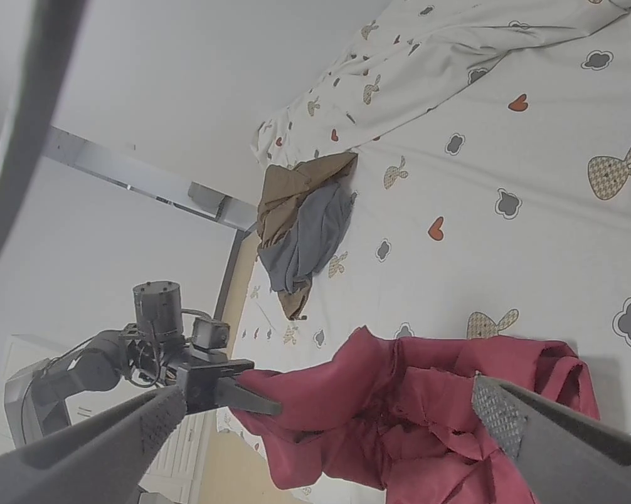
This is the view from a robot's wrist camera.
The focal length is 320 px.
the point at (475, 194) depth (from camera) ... 477 millimeters
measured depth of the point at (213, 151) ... 2030 millimeters
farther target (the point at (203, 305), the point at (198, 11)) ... The point at (203, 305)
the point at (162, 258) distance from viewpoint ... 3262 millimeters
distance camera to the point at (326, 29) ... 1058 millimeters
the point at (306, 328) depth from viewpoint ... 844 millimeters
